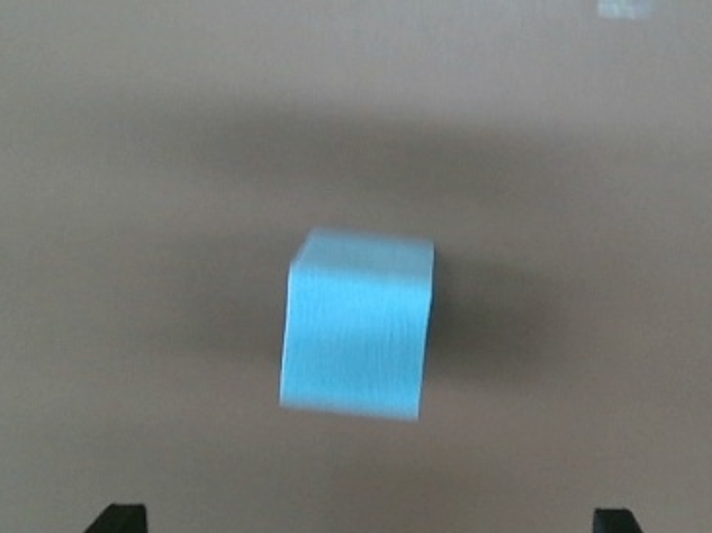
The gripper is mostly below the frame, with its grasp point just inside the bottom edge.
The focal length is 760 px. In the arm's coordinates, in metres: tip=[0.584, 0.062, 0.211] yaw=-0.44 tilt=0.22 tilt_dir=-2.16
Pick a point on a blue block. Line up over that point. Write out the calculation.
Blue block: at (360, 288)
Where the gripper would land: (408, 273)
Error right in the image ≈ -0.018 m
Error up in the image ≈ -0.003 m
Image right, in the arm's axes = (cos(yaw), sin(yaw)) = (cos(-0.44), sin(-0.44)) = (0.905, -0.426)
Image up, in the arm's axes = (-sin(yaw), cos(yaw)) = (0.426, 0.905)
Move = error right × image right + error up × image up = -0.018 × (0.905, -0.426) + (-0.003) × (0.426, 0.905) = (-0.018, 0.005) m
Goal = tip + move = (0.584, 0.062) + (-0.018, 0.005) = (0.566, 0.067) m
Length of the move = √((-0.018)² + 0.005²) = 0.019 m
Lined up to begin with (within 0.02 m)? 0.019 < 0.02, so yes
